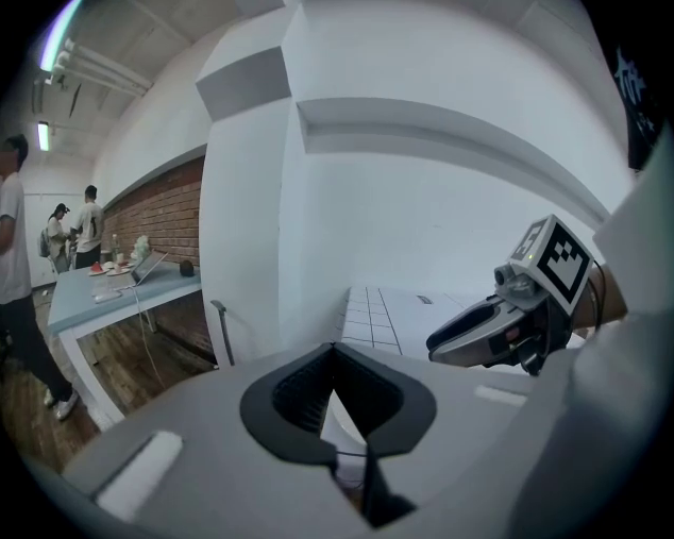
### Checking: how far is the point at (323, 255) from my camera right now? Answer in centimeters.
68.8 centimeters

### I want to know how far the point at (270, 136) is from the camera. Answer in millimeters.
436 millimeters

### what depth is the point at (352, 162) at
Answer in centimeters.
59.3 centimeters

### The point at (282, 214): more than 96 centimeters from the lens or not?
No

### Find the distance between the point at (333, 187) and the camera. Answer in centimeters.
62.7 centimeters

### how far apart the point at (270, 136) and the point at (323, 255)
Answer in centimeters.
50.5 centimeters

